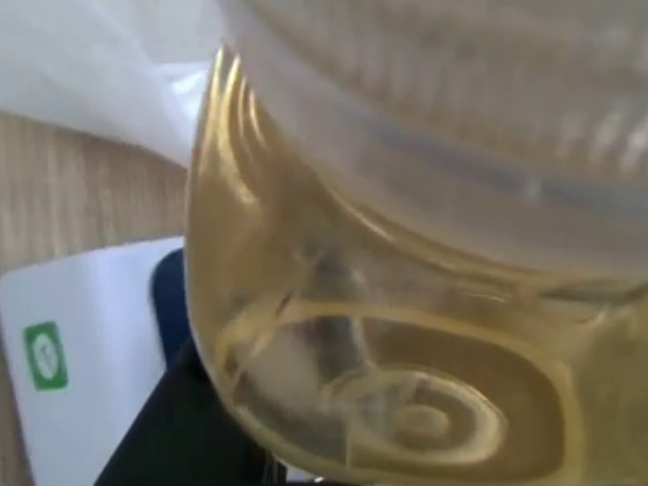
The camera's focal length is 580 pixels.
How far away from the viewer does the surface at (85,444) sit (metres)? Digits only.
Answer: 0.153
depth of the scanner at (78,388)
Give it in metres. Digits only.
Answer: 0.152
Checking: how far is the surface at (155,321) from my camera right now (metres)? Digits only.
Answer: 0.148
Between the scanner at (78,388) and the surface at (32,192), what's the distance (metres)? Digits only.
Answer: 0.069
